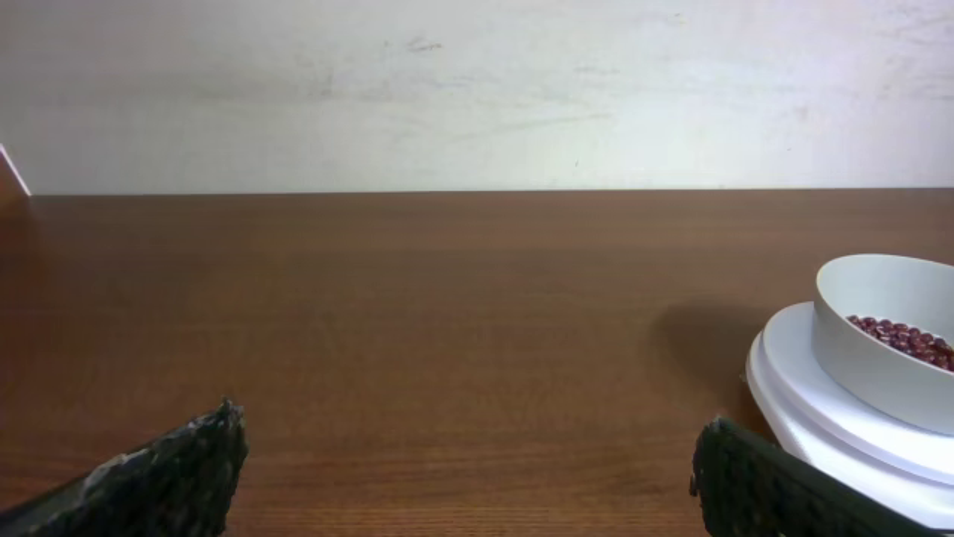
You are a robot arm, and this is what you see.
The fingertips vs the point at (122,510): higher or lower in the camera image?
higher

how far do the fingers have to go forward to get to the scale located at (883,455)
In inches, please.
about 4.3 inches

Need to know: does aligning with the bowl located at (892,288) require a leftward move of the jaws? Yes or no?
no

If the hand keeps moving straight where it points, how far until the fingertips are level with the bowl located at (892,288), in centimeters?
about 20.6 centimeters

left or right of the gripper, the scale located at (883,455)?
right

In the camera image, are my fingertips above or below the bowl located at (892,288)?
below

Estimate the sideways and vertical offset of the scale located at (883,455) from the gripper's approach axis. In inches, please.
8.3 inches right, 4.8 inches down

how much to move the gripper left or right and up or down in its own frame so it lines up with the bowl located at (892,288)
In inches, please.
10.7 inches right, 3.0 inches down

